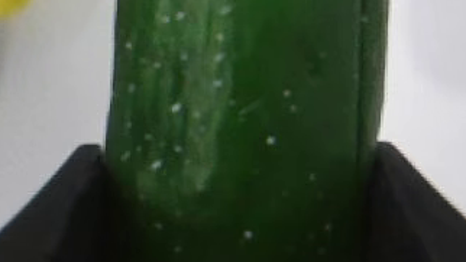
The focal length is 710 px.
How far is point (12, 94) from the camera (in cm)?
24.5
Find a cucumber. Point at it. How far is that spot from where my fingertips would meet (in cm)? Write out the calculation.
Where the fingertips would meet: at (232, 192), depth ≈ 12.1 cm
Cucumber: at (251, 26), depth ≈ 9.7 cm
Forward = object depth − fingertip depth = 9.7 − 12.1 = -2.4 cm
Right of the fingertips ≈ 0.3 cm
Down from the fingertips ≈ -2.8 cm
Distance = √(forward² + right² + down²) = √((-2.4)² + 0.3² + (-2.8)²) = 3.7 cm
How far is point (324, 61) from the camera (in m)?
0.10
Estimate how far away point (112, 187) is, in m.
0.11
